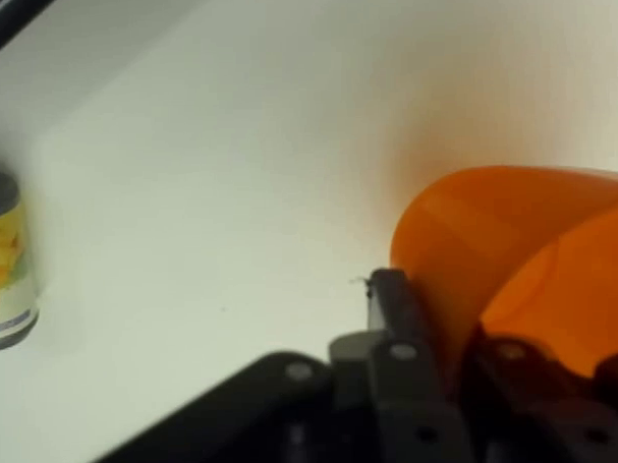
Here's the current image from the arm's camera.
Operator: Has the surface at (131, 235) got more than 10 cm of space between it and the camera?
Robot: Yes
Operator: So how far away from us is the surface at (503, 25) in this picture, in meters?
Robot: 0.206 m
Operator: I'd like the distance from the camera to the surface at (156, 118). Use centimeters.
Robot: 22.1 cm
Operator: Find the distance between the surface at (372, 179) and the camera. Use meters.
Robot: 0.229 m
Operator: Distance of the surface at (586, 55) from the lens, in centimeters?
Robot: 20.9 cm
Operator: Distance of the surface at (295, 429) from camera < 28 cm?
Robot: Yes
